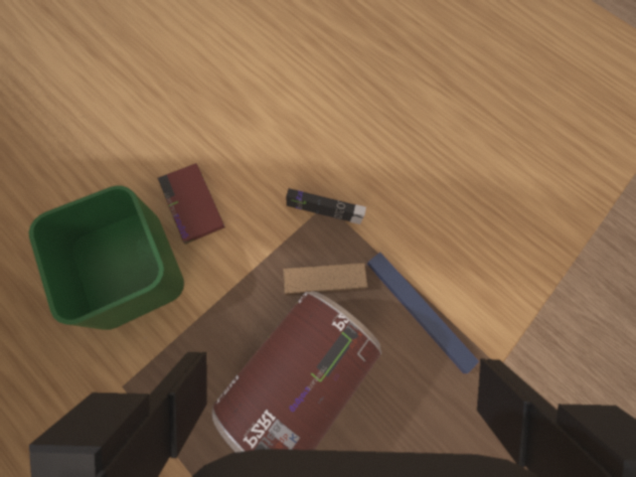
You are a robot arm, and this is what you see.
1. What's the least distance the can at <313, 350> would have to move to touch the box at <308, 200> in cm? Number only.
8.4
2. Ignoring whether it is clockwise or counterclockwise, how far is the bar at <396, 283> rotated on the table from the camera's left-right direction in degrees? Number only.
50
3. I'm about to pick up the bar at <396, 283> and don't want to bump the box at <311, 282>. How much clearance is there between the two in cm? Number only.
0.5
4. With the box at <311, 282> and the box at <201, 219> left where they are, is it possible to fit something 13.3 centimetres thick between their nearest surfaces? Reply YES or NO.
NO
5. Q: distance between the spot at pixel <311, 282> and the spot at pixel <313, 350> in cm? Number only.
8.4
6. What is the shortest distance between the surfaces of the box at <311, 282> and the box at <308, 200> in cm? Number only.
4.2
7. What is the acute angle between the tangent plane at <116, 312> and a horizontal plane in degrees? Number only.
90
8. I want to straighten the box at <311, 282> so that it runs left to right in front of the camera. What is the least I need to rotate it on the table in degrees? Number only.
5
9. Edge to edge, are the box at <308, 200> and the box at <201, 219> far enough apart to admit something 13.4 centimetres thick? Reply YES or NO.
NO
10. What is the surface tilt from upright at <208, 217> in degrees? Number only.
90
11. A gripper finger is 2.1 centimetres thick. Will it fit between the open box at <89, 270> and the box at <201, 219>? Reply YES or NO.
NO
